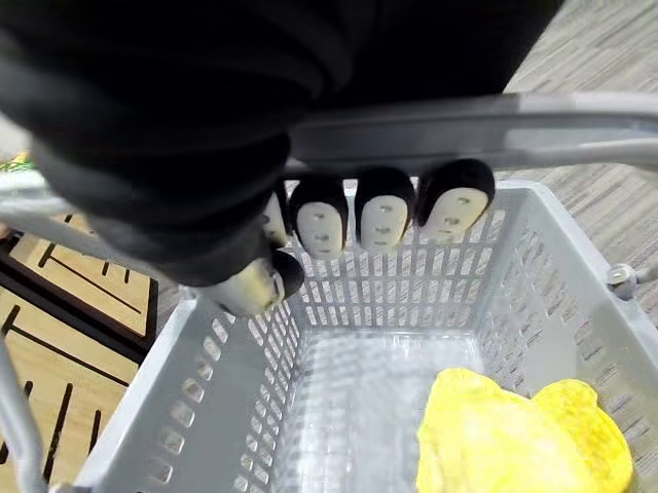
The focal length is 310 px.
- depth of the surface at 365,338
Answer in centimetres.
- Maybe 37.8 centimetres.
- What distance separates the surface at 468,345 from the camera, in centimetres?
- It's about 34.6 centimetres away.
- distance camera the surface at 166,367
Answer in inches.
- 6.9 inches, roughly.
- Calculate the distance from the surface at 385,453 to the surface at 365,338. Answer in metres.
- That's roughly 0.120 metres.
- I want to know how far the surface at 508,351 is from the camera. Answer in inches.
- About 10.8 inches from the camera.
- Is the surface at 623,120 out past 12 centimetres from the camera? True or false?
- False
